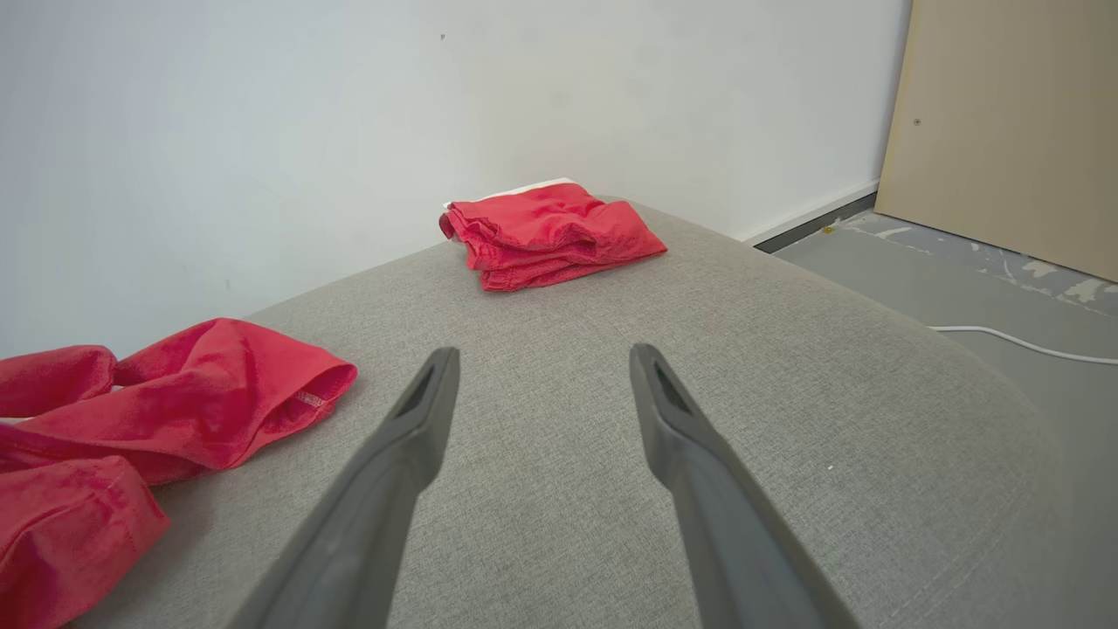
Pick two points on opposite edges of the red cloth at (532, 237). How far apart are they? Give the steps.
Real size ≈ 14.1 cm
Edge pixels: (467, 249), (640, 218)
Apparent size = √((640 - 467)² + (249 - 218)²) = 176 px
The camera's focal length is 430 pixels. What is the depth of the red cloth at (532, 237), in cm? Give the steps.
Distance from the camera = focal length × real size / apparent size = 430 × 14.1 / 176 = 34.4 cm
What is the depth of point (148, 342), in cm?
54.0
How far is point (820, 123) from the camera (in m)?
0.861
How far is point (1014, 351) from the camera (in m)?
0.656
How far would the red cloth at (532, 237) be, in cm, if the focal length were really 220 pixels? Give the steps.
Distance from the camera = focal length × real size / apparent size = 220 × 14.1 / 176 = 17.6 cm
